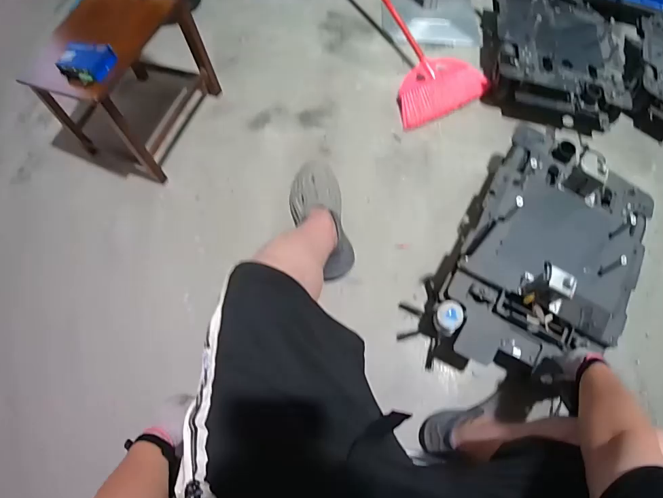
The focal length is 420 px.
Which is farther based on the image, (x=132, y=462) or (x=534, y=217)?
(x=534, y=217)

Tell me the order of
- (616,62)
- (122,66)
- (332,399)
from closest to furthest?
(332,399) → (122,66) → (616,62)

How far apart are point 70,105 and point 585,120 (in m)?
1.79

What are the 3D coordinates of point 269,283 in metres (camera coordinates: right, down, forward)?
(-0.081, 0.045, 0.537)

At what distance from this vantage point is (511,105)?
1.05 meters

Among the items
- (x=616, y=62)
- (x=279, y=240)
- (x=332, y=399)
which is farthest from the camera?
(x=616, y=62)

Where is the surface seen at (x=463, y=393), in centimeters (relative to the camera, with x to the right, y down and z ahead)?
(30.6, 34.0, 90.3)

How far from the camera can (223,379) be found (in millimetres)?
500

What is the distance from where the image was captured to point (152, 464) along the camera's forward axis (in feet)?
1.59

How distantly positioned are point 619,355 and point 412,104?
2.921 feet

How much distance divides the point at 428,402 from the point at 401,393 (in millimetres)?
67

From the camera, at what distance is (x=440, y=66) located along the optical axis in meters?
1.11

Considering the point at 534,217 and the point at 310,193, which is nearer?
the point at 534,217

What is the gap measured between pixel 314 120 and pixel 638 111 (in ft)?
3.46

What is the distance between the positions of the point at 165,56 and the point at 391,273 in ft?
2.92

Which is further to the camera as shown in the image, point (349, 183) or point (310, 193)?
point (349, 183)

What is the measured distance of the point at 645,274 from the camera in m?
0.92

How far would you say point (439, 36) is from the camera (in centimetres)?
119.6

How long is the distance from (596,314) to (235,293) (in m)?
0.73

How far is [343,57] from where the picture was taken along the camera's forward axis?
1.21m

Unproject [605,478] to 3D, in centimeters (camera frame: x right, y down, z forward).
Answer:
(29.2, 25.3, 32.6)

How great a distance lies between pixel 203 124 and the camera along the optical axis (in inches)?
46.61

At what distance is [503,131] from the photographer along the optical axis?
1.09m
